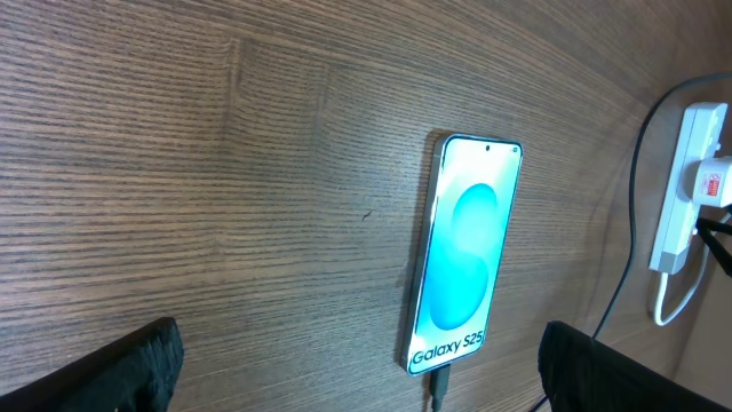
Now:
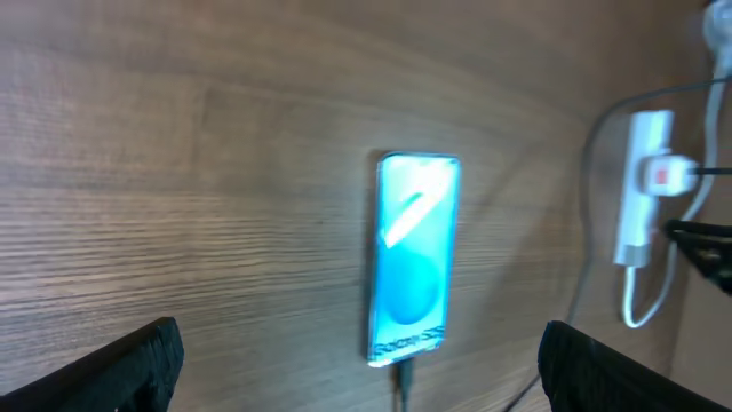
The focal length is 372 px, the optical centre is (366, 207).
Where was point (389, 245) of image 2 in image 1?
[439, 242]
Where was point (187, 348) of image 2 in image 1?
[207, 360]
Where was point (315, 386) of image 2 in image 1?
[346, 396]
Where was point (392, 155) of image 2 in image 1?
[453, 138]
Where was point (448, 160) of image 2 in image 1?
[510, 147]
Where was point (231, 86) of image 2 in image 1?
[273, 39]
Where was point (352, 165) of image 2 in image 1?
[407, 147]
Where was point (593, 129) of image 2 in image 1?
[654, 116]
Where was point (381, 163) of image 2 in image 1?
[440, 147]
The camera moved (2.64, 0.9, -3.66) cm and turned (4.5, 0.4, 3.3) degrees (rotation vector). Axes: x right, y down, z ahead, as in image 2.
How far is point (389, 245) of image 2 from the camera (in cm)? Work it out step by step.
Match in image 1: (439, 242)
Lens distortion: small
Corrected for the turn = (439, 242) rotated by (-4.5, -0.4, -3.3) degrees = (440, 267)
Parallax in x = 440 − 389 = 51 px
Pixels from centre = 440 − 366 = 74 px
Depth = (focal length × move right − pixels from centre × move ahead) / parallax = (372 × 2.64 − 74 × (-3.66)) / 51 = (982.08 − (-270.84)) / 51 = 1252.92 / 51 = 24.6 cm
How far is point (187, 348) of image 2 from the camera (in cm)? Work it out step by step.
Match in image 1: (207, 360)
Lens distortion: small
Corrected for the turn = (207, 360) rotated by (-4.5, -0.4, -3.3) degrees = (208, 405)
Parallax in y = 405 − 348 = 57 px
Pixels from centre = 405 − 207 = 198 px
Depth = (focal length × move down − pixels from centre × move ahead) / parallax = (372 × 0.9 − 198 × (-3.66)) / 57 = (334.8 − (-724.68)) / 57 = 1059.48 / 57 = 18.6 cm
